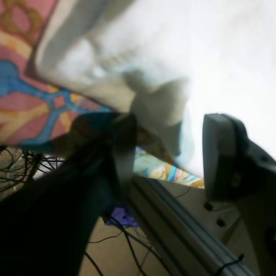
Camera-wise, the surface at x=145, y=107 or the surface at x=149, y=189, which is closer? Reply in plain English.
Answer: the surface at x=145, y=107
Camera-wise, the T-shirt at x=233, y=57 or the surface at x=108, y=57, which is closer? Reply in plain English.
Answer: the surface at x=108, y=57
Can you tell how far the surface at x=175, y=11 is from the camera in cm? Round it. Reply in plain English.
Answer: Looks like 10 cm.
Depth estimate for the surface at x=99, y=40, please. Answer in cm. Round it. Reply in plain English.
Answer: I'd say 9 cm.
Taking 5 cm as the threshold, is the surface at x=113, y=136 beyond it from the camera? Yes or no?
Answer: yes
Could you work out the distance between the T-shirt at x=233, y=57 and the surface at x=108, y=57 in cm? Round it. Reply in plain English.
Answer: The distance is about 8 cm.
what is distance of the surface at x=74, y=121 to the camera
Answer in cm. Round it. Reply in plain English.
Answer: Around 10 cm.
